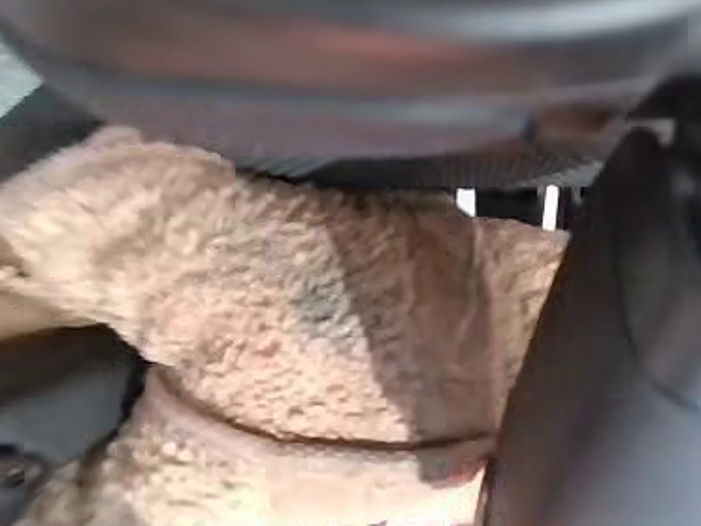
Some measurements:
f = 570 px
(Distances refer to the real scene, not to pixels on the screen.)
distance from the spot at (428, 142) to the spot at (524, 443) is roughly 39 mm
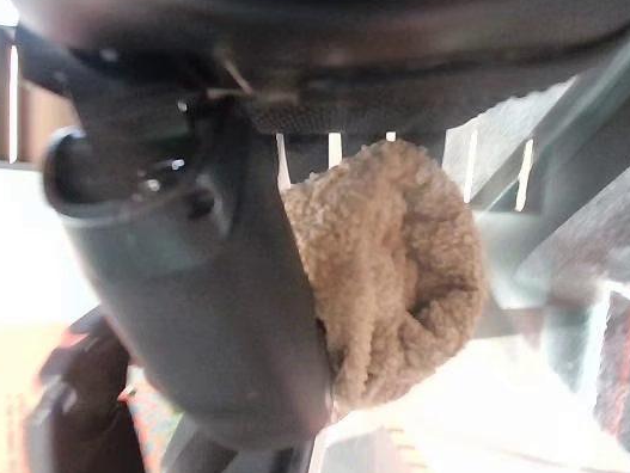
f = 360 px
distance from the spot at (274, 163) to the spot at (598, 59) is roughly 57 mm
